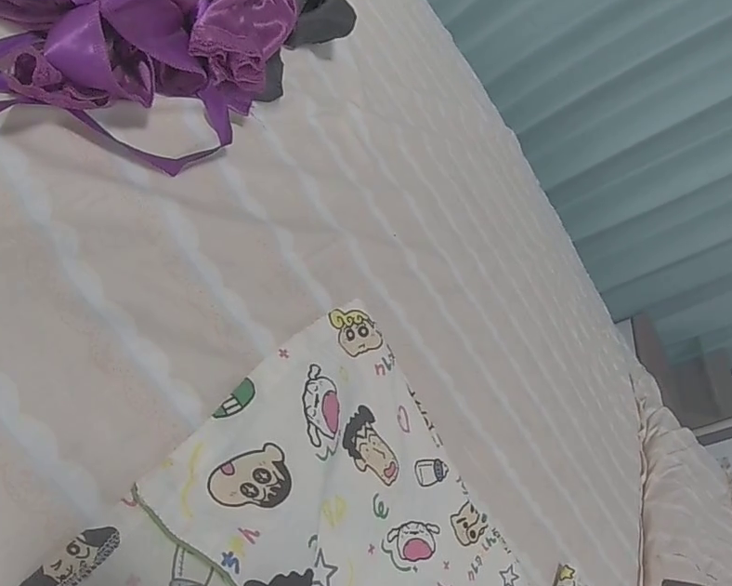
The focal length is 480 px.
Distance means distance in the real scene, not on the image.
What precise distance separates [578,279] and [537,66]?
2.155ft

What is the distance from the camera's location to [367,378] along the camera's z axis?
1.222ft

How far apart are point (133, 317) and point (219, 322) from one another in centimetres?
5.7

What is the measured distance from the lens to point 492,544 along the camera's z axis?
1.298 feet

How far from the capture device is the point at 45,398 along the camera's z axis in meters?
0.210

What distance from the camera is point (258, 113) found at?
424 millimetres

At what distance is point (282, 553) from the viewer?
0.249 m

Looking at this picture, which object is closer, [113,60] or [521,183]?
[113,60]

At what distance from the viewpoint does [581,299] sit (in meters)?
1.016

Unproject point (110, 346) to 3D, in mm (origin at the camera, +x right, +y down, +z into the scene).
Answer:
(-139, 26, 246)

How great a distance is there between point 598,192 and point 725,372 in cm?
77.1

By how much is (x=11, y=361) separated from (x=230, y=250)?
0.165 metres

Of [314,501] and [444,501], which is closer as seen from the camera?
[314,501]

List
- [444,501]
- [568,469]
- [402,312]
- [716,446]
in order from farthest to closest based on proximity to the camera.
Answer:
[716,446] → [568,469] → [402,312] → [444,501]

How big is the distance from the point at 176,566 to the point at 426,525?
8.34 inches

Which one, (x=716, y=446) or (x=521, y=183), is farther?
(x=716, y=446)

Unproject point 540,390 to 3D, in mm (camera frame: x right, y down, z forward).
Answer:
(241, 133, 629)

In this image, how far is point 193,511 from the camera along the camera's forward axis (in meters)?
0.231

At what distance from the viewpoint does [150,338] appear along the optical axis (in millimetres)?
266

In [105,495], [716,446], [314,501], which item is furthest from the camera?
[716,446]

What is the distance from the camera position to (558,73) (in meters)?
1.256

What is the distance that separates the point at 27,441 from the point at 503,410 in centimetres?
46.2

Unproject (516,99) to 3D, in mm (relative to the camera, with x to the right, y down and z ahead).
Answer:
(427, -582, 1339)
